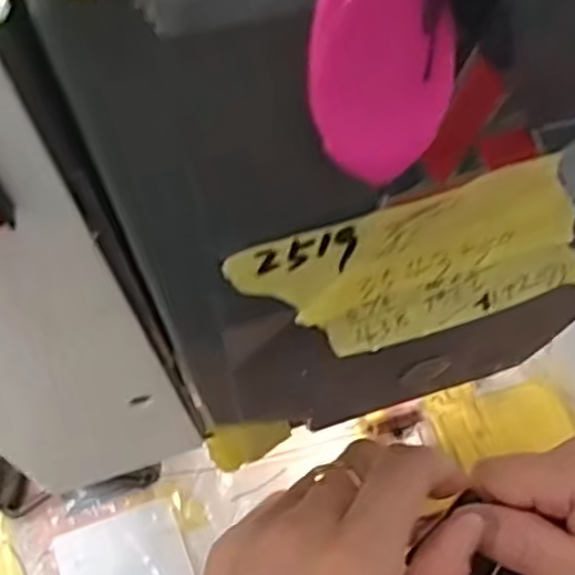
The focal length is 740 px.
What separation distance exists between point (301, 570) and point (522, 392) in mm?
162

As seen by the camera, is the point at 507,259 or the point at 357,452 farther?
the point at 357,452

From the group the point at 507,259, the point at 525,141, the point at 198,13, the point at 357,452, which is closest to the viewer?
the point at 198,13

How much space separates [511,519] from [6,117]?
0.196m

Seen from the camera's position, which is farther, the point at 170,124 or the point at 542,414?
the point at 542,414

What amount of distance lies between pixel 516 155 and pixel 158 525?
0.753 ft

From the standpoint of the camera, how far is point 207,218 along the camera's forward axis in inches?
4.77

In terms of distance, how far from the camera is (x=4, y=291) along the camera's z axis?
0.127 m

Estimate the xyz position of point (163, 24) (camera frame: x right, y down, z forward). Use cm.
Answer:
(-1.4, -3.0, 9.7)

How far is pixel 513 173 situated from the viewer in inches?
5.05

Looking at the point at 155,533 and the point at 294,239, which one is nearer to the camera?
the point at 294,239

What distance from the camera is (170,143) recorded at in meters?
0.111

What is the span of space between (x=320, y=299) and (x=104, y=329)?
41 millimetres

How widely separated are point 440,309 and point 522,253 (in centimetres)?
1.9

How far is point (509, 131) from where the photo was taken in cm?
12.2

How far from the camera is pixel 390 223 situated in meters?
0.129

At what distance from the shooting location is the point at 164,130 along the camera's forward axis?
0.110m

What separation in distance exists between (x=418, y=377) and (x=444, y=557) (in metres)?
0.071

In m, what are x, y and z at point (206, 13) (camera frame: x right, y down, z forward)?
(-0.009, -0.032, 0.098)

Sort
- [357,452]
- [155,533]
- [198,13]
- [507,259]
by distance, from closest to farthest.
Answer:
[198,13] → [507,259] → [357,452] → [155,533]

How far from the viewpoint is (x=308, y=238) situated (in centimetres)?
12.6

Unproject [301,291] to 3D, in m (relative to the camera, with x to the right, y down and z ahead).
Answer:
(0.003, 0.001, 0.136)

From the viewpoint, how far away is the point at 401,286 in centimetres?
14.4
